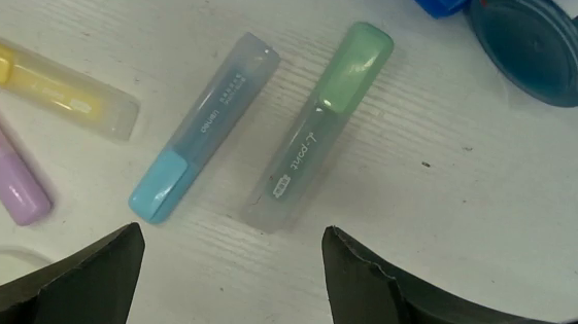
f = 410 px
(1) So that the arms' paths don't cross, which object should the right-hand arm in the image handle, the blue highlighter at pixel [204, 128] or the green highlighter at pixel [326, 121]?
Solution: The green highlighter
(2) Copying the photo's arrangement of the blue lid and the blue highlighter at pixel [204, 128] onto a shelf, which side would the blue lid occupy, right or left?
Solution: Right
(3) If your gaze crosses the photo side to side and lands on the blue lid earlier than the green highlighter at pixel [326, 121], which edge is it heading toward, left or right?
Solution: Left
